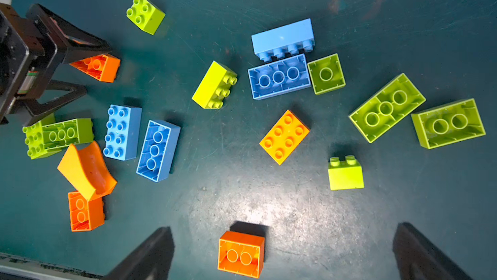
Suppose the image is rotated so its left edge becomes the top edge. Would the small green brick at (x=450, y=123) be above or below the orange lego at (x=288, y=132)?
below
Pulling a blind down over this picture from the top, which disappears first: the orange square brick at (x=86, y=212) or the small green brick at (x=450, y=123)?
the small green brick
If you stood beside the camera facing the same way as the lens, which side is the small green brick at (x=450, y=123) on, left or right?
right
With the camera turned upside down around its lens axis, which side of the orange lego at (x=288, y=132) would the orange square brick at (x=86, y=212) be on, right or left?
right
